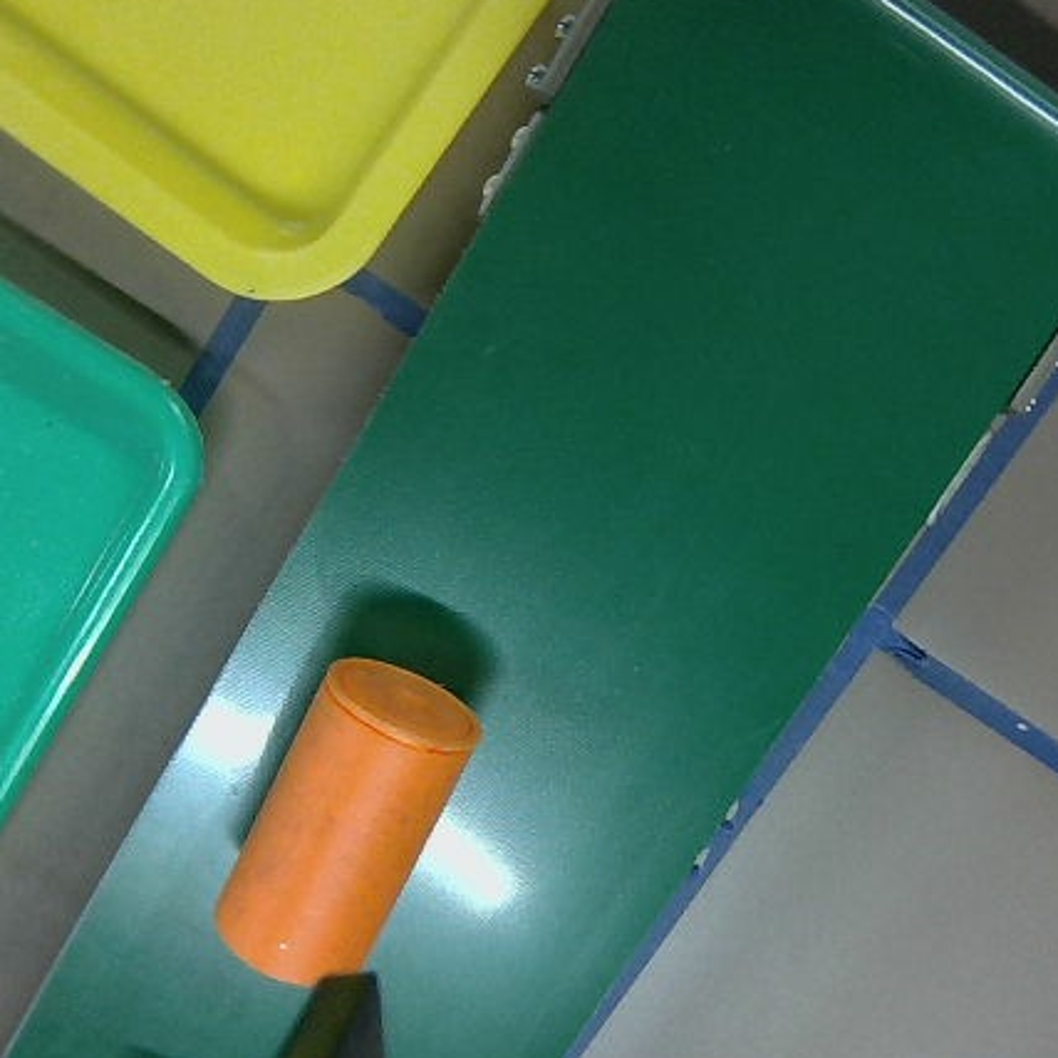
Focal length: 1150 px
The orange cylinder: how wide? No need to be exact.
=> 0.04m
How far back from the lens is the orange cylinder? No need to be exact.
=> 0.31m
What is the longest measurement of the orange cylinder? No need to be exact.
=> 0.09m
